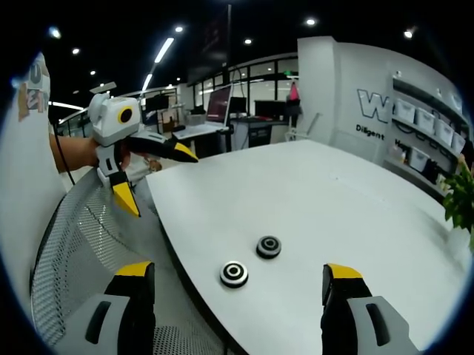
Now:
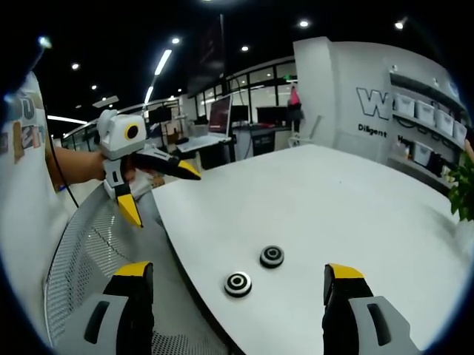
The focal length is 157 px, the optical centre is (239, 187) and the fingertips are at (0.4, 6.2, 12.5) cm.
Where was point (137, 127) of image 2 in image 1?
[131, 110]
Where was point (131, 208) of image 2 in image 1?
[127, 198]
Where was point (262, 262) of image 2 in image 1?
[259, 253]
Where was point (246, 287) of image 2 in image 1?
[242, 277]
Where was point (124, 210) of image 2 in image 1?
[120, 200]
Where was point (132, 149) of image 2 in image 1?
[126, 132]
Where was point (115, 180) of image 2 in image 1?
[109, 168]
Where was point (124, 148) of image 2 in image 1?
[118, 133]
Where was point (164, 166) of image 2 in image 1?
[160, 148]
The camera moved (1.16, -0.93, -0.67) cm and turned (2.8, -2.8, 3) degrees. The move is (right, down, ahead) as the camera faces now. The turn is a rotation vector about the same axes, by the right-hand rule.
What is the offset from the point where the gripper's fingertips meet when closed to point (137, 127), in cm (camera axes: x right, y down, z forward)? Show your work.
In image 1: (131, 110)
Lens distortion: too large to triangulate
Depth by eye ~ 19.6 cm
Right of the camera ~ -16.0 cm
Down from the camera ~ -9.4 cm
Offset = (right, down, depth) - fingertips = (-16.0, -9.4, 19.6) - (0.4, 6.2, 12.5) = (-16.4, -15.6, 7.1) cm
If I closed now, would that point be between the fingertips? no
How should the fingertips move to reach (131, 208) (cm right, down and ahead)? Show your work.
In image 1: (127, 198)
Lens distortion: too large to triangulate
Depth by eye ~ 16.6 cm
Right of the camera ~ -13.8 cm
Down from the camera ~ 2.8 cm
Offset = (right, down, depth) - fingertips = (-13.8, 2.8, 16.6) - (0.4, 6.2, 12.5) = (-14.2, -3.4, 4.1) cm
If I closed now, would that point be between the fingertips? no
